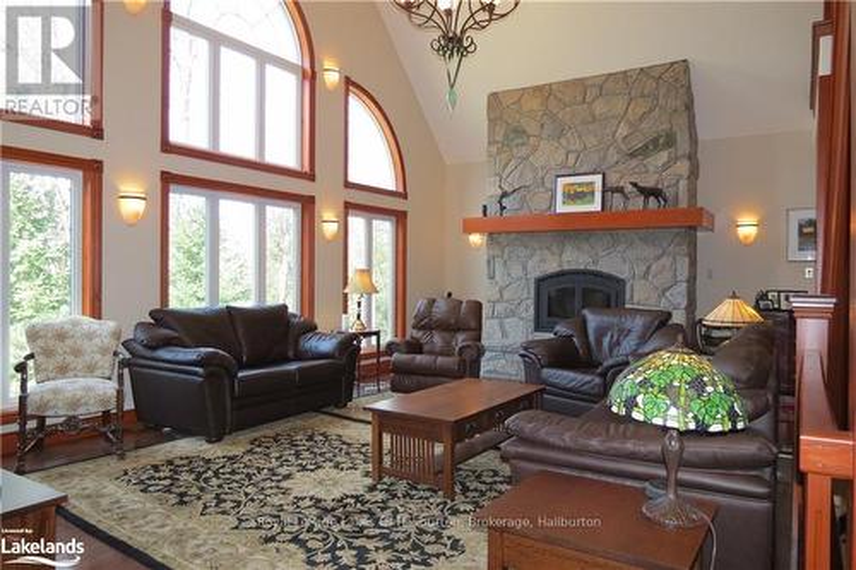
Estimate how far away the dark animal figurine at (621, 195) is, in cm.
699.4
